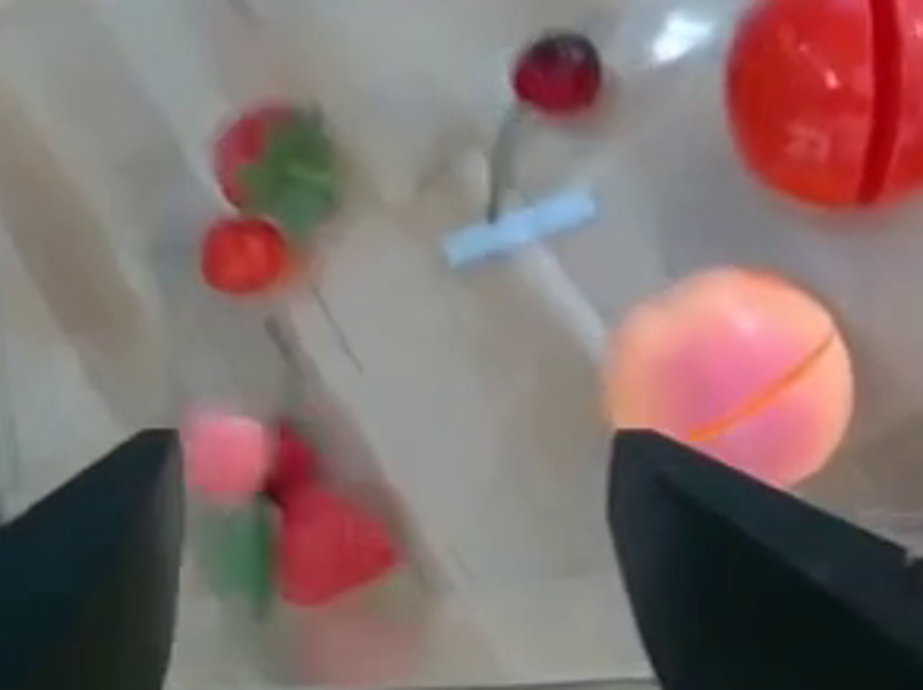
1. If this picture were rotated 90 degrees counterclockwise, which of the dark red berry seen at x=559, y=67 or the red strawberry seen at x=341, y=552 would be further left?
the dark red berry
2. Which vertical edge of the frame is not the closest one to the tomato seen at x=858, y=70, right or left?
left
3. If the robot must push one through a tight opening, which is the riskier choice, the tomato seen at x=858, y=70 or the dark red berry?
the tomato
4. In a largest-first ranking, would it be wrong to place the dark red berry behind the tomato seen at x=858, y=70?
no
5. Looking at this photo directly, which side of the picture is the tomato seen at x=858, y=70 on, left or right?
right
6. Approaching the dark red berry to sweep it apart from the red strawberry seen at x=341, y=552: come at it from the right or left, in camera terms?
left
